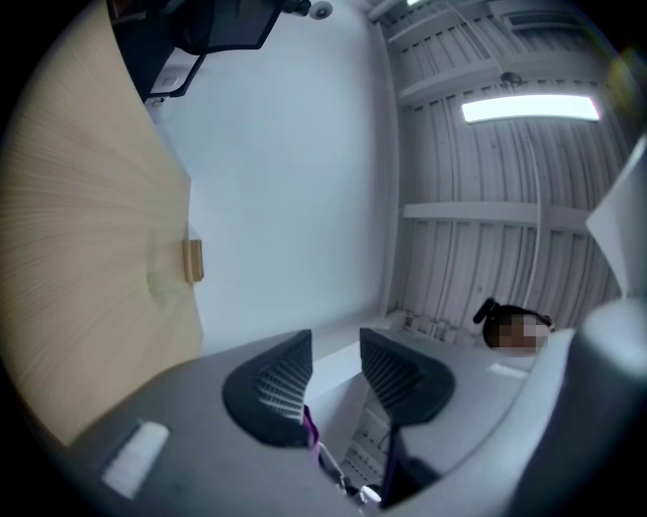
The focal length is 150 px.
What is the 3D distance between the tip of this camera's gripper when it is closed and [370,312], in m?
1.76

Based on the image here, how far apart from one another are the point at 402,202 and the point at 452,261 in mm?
834

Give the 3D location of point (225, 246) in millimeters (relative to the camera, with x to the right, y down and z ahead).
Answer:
(-619, -56, 812)

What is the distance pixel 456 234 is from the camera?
1.32 metres

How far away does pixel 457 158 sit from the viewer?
46.29 inches

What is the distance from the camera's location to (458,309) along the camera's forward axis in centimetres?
131.3

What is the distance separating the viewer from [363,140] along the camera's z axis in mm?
1250

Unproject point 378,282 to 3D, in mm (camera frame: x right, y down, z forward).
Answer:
(565, 299, 1676)

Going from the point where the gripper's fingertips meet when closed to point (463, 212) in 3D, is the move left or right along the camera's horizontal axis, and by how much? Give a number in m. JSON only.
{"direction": "right", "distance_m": 1.180}

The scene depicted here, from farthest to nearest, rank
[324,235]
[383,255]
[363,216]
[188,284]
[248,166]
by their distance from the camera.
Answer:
[383,255]
[363,216]
[324,235]
[248,166]
[188,284]

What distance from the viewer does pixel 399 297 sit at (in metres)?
1.85

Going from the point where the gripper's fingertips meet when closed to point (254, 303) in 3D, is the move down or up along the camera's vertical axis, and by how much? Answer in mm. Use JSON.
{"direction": "down", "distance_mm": 272}

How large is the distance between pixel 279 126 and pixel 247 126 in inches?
8.78

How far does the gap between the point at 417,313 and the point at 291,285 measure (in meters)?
1.61

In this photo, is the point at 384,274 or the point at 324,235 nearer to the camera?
the point at 324,235

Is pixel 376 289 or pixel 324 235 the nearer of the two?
pixel 324 235

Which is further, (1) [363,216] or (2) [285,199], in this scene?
(1) [363,216]

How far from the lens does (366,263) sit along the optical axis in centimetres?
150.3

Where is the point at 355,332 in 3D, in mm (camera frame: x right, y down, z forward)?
(263, 769, 1416)

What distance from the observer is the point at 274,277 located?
101.4cm

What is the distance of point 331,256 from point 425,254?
3.849 ft

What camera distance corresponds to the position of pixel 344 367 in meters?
1.24

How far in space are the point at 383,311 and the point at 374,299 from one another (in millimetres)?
203

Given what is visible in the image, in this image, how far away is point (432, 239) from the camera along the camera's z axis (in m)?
1.54

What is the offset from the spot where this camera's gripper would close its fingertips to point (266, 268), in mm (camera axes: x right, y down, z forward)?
(-427, 27, 863)

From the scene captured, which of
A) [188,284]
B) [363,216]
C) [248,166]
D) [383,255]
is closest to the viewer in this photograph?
[188,284]

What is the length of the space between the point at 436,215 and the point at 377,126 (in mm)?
1143
